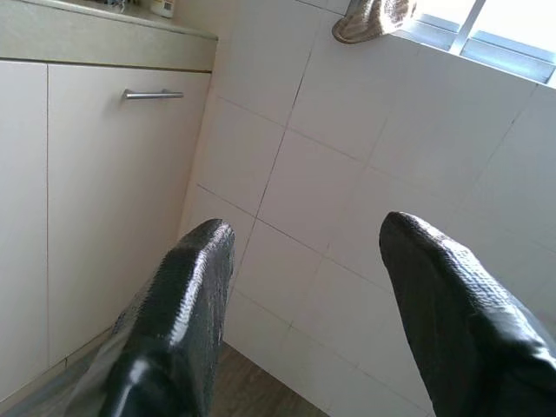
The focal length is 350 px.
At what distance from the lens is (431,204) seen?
693 millimetres

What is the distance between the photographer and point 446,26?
0.68 m

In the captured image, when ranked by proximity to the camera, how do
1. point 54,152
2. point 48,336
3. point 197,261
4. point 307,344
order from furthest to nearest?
point 307,344
point 48,336
point 54,152
point 197,261

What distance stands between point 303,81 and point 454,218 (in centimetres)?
41.2

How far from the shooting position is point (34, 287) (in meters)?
0.66

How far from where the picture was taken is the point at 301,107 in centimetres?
76.6

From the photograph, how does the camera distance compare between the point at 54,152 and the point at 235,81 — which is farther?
the point at 235,81

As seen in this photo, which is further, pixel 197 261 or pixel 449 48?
pixel 449 48

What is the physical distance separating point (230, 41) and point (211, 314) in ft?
2.72

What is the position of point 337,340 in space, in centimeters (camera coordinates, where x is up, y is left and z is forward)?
(-34.6, -14.7, 88.8)

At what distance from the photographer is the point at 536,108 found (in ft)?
1.89

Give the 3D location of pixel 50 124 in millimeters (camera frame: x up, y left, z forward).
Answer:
(123, 356, 546)

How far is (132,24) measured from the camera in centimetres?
58.8

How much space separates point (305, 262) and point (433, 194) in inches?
13.33

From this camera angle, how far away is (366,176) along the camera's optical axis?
74.1 centimetres

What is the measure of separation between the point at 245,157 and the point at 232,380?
0.62m

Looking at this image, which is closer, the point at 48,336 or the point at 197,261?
the point at 197,261

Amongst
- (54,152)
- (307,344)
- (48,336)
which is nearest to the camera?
(54,152)

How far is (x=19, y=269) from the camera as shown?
0.62m

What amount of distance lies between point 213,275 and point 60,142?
0.62m

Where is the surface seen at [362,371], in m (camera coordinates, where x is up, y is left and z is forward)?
(-0.420, -0.209, 0.881)

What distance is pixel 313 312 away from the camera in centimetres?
89.6

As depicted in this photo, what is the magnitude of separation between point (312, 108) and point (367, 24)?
19.2cm
